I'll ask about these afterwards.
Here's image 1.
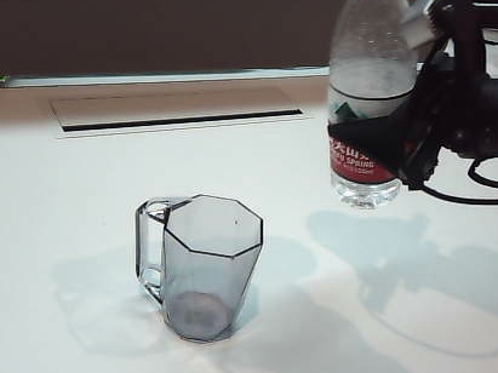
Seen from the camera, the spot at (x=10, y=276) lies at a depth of 48.7cm.
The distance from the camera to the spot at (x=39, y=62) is 80.6cm.
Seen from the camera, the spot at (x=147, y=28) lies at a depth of 84.7cm.
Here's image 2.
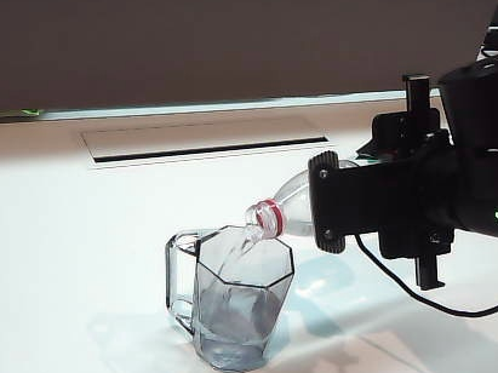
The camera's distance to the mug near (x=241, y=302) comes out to 41.4cm.
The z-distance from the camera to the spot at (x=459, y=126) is 35.4cm.
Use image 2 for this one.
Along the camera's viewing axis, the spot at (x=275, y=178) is 77.4cm out.
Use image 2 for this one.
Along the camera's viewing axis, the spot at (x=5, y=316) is 48.1cm out.
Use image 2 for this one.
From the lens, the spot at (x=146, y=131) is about 84.7cm away.
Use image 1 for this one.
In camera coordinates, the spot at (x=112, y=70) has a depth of 86.5cm.
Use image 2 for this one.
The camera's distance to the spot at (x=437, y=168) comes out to 40.1cm.
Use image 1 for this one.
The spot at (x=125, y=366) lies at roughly 42.6cm from the camera.
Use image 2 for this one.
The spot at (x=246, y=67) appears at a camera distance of 92.6cm.
